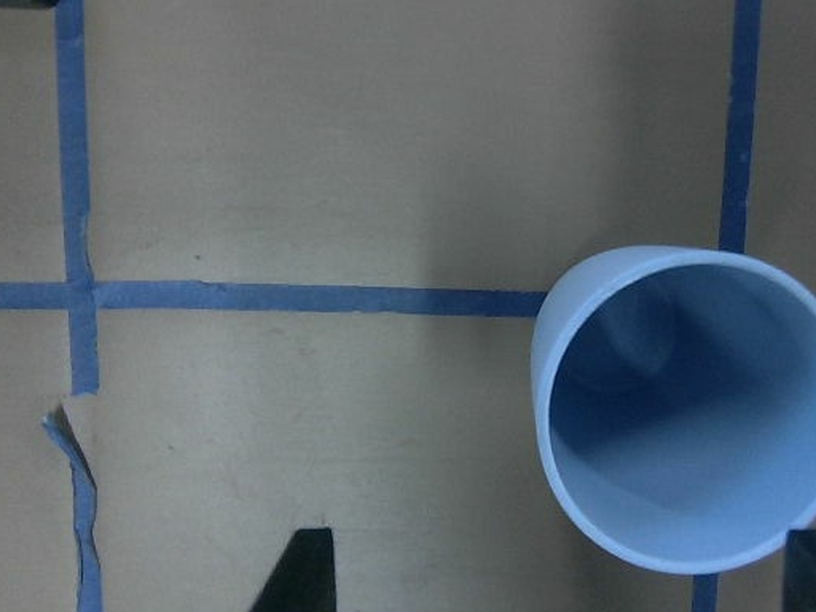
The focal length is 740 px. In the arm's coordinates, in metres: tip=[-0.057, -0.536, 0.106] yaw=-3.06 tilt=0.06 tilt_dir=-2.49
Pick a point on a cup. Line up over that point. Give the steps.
Cup: at (695, 381)
Going straight down, the gripper lands at: (514, 406)
Offset right in the image ≈ 0.063 m
Offset up in the image ≈ 0.012 m
Image right, in the arm's axes = (cos(yaw), sin(yaw)) = (cos(-3.06), sin(-3.06)) = (-0.997, -0.082)
Image up, in the arm's axes = (-sin(yaw), cos(yaw)) = (0.082, -0.997)
Move = offset right · image right + offset up · image up = 0.063 · (-0.997, -0.082) + 0.012 · (0.082, -0.997) = (-0.062, -0.017) m
Target = tip + move = (-0.057, -0.536) + (-0.062, -0.017) = (-0.119, -0.553) m
Length of the move = √((-0.062)² + (-0.017)²) = 0.064 m
Lined up already (within 0.02 m)? 0.064 ≥ 0.02, so no
